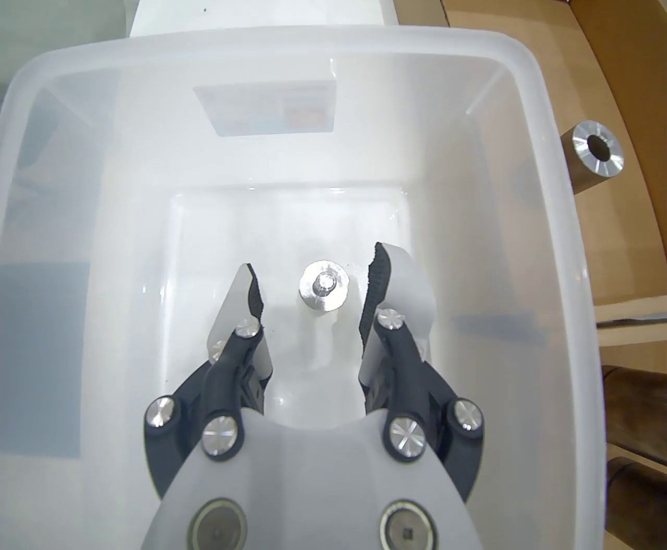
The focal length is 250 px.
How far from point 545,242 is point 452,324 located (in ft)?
0.240

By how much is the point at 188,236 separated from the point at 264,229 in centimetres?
5.2

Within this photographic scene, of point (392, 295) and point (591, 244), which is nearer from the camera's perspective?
point (392, 295)

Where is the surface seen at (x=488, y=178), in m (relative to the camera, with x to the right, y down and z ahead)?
(0.069, -0.036, 0.103)

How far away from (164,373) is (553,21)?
0.457 metres

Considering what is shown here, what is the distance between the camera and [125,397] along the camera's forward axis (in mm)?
151

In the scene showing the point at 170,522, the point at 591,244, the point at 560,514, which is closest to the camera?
the point at 170,522

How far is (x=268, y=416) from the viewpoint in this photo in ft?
0.504

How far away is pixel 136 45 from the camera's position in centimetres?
8.1

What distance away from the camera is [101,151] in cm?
12.1

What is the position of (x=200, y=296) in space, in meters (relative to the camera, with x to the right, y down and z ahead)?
(-0.082, 0.021, 0.165)

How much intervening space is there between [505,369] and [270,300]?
13.0cm

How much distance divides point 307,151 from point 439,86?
0.238 feet

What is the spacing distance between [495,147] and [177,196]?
0.622 ft

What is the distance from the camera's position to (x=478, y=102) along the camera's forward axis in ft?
0.335

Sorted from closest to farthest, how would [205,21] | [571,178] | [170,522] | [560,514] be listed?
[170,522], [560,514], [571,178], [205,21]

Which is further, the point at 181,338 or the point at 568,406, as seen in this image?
the point at 181,338

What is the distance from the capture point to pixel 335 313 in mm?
165

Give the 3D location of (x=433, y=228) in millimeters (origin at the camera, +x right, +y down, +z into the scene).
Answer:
(68, -23, 156)

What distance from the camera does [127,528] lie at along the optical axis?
0.138 m

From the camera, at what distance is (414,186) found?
0.557 ft

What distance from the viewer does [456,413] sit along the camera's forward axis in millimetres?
66

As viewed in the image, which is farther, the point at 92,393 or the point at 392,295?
the point at 92,393
